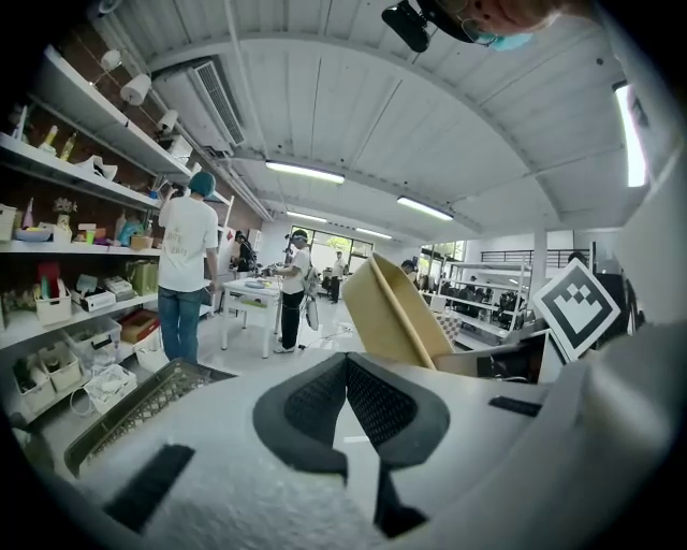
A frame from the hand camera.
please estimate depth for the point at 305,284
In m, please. 1.85 metres.
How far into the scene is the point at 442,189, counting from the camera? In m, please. 2.40 metres.
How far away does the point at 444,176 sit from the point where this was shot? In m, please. 2.05 metres.
